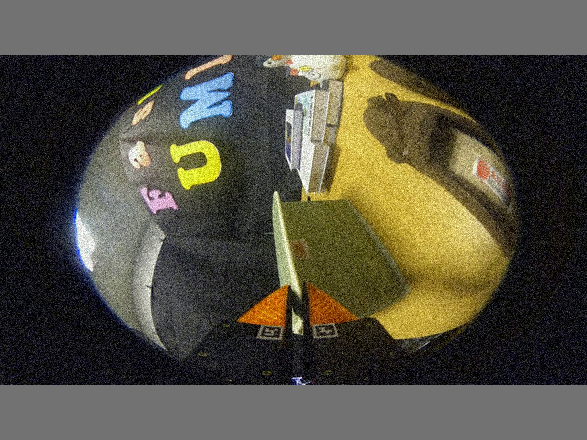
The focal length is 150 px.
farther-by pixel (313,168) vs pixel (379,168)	5 inches
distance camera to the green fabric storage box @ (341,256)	8 inches
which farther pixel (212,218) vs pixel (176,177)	pixel (212,218)
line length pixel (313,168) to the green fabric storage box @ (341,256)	10 inches
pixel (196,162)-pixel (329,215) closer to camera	pixel (329,215)
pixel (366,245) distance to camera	9 inches
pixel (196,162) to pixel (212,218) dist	19 inches
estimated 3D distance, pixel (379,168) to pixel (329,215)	5 inches
